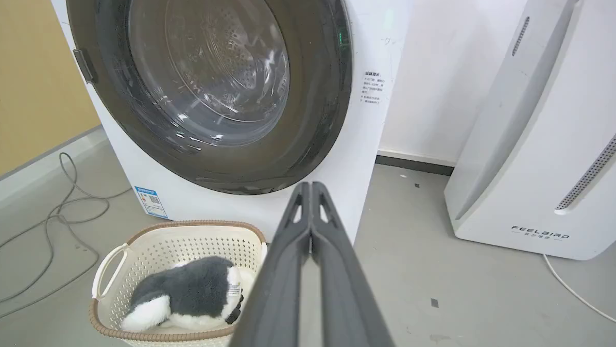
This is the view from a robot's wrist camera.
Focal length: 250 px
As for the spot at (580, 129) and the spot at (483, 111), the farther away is the spot at (483, 111).
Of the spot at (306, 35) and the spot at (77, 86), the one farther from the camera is the spot at (77, 86).
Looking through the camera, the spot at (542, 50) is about 0.450 meters away.
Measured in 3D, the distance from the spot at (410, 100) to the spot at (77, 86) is 1.254 meters.
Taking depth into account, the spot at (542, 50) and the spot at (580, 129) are 0.166 meters apart.
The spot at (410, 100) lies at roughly 0.850 meters from the camera.
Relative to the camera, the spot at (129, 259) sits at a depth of 0.508 meters.
